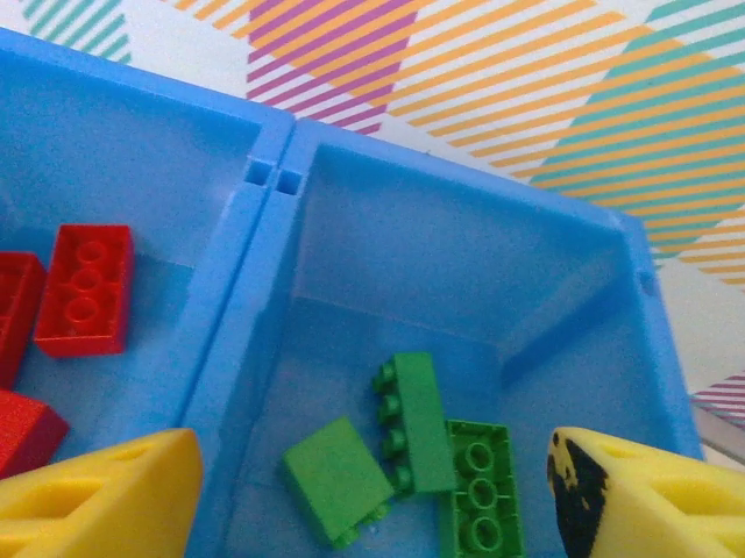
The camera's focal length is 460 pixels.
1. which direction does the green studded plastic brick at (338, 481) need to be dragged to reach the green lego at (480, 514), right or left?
Right.
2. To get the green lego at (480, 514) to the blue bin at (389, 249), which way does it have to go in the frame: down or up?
Up.
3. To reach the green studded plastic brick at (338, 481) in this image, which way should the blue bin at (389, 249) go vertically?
Down.
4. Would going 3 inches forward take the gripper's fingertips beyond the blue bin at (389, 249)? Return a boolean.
False
